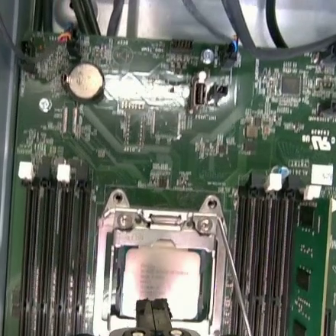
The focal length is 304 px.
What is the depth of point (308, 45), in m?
0.17
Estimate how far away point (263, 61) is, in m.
0.18
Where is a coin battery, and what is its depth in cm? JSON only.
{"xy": [82, 78], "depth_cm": 17.3}
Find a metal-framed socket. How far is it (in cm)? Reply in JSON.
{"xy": [105, 260], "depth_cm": 17.7}
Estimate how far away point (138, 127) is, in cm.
18.0
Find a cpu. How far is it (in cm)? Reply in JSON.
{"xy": [163, 273], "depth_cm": 17.1}
